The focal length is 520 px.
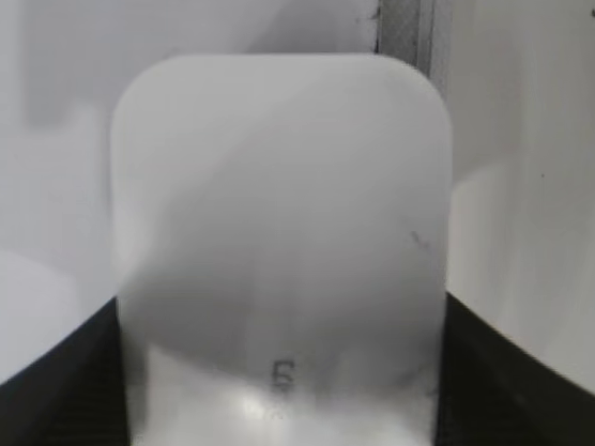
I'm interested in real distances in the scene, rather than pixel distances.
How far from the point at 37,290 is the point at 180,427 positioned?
69mm

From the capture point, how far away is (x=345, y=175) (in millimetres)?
96

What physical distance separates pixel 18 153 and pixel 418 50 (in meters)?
0.109

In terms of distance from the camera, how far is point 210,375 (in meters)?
0.099

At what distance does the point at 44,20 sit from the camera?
0.425 ft

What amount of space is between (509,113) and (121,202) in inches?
4.28

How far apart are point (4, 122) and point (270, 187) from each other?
3.25 inches

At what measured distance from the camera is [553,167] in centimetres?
15.3

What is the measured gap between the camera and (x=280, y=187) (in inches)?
3.76

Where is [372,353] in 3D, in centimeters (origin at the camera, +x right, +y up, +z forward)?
(1.4, -2.4, 9.9)

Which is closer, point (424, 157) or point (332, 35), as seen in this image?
point (424, 157)

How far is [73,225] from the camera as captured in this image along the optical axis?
0.463 ft

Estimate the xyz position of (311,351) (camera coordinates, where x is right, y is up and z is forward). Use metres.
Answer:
(0.003, -0.024, 0.099)

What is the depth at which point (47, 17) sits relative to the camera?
0.129m

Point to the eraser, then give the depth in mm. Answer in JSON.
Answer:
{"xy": [281, 220], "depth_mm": 96}

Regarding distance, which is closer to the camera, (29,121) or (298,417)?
(298,417)

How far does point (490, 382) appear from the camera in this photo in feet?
0.270
